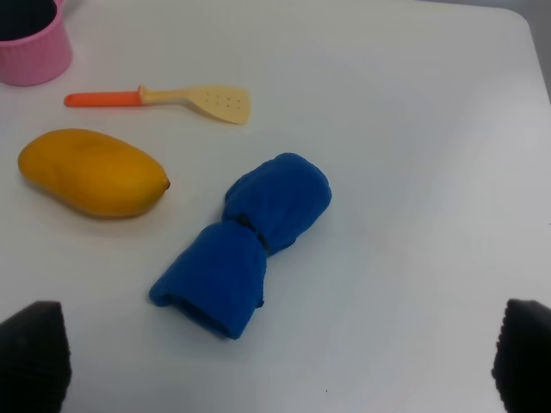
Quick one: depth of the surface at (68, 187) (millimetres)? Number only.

416

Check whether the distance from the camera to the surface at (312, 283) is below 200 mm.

no

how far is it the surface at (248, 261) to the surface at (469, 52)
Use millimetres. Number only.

384

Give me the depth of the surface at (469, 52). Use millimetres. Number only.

591

